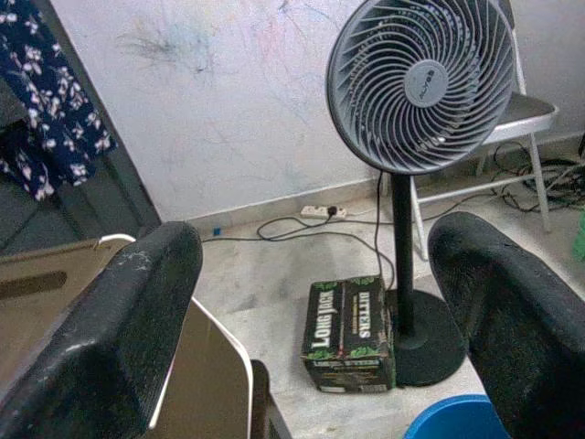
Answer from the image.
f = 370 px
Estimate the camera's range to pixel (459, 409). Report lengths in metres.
Approx. 0.579 metres
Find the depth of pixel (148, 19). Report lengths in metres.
Approx. 1.100 metres
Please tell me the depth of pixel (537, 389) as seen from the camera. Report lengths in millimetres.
Approx. 62 millimetres
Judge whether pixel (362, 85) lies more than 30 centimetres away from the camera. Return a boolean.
True
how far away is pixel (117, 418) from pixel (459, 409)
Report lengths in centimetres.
Approx. 64.8 centimetres
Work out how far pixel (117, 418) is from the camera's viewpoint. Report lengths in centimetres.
Approx. 6.2 centimetres
